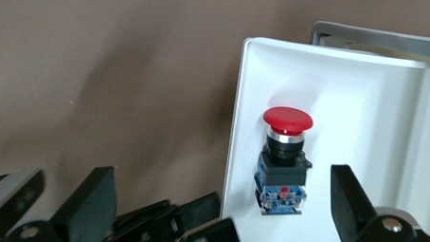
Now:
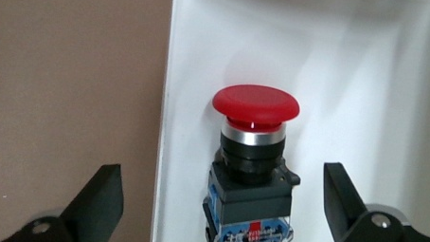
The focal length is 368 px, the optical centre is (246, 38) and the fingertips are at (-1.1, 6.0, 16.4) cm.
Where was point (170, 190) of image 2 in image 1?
[235, 165]
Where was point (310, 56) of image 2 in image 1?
[324, 90]
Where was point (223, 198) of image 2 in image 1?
[266, 171]
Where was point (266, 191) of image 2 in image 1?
[292, 169]
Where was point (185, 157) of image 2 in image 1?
[245, 147]
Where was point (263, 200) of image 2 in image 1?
[290, 175]
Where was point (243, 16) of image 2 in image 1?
[284, 66]
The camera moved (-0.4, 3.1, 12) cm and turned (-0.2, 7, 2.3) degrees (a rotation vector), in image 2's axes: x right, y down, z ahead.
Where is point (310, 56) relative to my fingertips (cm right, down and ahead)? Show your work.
Same point in image 1: (324, 90)
Lens distortion: small
Without the rotation = (324, 90) rotated by (0.2, -7, -2.3) degrees = (280, 86)
Parallax in x = 280 - 310 = -30 px
Pixels from centre = 280 - 246 = 34 px
Depth = (focal length * move right - pixels from centre * move ahead) / parallax = (368 * (-0.4) - 34 * 12) / (-30) = (-147.2 - 408) / (-30) = -555.2 / (-30) = 18.5 cm
Right of the camera = (x - centre x) * depth / focal length = (310 - 246) * 18.5 / 368 = 3.2 cm
Down from the camera = (y - centre y) * depth / focal length = (56 - 38) * 18.5 / 368 = 0.9 cm
Offset = (right, down, depth) - fingertips = (3.2, 0.9, 18.5) - (-1.1, 6.0, 16.4) = (4.3, -5.1, 2.1) cm
Would closing now pinch that exact spot? no
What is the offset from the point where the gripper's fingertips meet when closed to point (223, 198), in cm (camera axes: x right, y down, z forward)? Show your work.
Same point in image 1: (266, 171)
Lens distortion: small
Without the rotation = (266, 171) rotated by (0.2, -7, -2.3) degrees = (226, 170)
Parallax in y = 170 - 198 = -28 px
Pixels from centre = 170 - 38 = 132 px
Depth = (focal length * move down - pixels from centre * move ahead) / parallax = (368 * 3.1 - 132 * 12) / (-28) = (1140.8 - 1584) / (-28) = -443.2 / (-28) = 15.8 cm
Right of the camera = (x - centre x) * depth / focal length = (223 - 246) * 15.8 / 368 = -1.0 cm
Down from the camera = (y - centre y) * depth / focal length = (198 - 38) * 15.8 / 368 = 6.9 cm
Offset = (right, down, depth) - fingertips = (-1.0, 6.9, 15.8) - (-1.1, 6.0, 16.4) = (0.1, 0.9, -0.6) cm
Would closing now pinch that exact spot? yes
